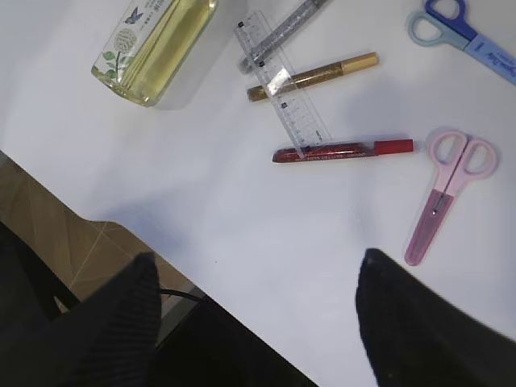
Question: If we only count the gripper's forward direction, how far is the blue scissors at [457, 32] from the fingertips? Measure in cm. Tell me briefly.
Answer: Around 27.2 cm to go.

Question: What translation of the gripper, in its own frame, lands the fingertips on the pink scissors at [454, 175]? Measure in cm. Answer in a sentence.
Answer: Using the gripper's own axes, the move from the fingertips to the pink scissors at [454, 175] is 17.6 cm right, 6.8 cm down and 21.2 cm forward.

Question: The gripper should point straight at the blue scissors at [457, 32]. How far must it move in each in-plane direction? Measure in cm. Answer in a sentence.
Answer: Move the gripper 18.5 cm right and 4.4 cm up.

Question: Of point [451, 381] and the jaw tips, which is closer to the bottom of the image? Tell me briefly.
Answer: Point [451, 381] is nearer the bottom of the image than the jaw tips.

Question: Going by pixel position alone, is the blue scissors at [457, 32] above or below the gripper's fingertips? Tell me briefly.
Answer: In the 2D image, the blue scissors at [457, 32] is above the gripper's fingertips.

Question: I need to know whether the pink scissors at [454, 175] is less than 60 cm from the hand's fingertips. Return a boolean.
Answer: True

